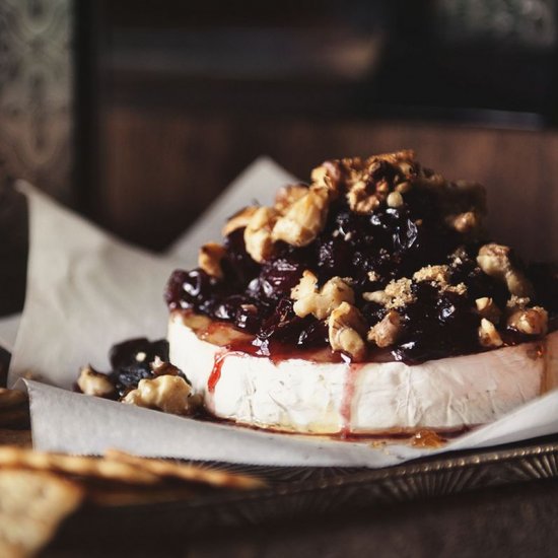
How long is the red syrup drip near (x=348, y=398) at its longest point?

It's about 0.025 m long.

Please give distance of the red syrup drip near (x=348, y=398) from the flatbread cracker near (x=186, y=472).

~0.088 m

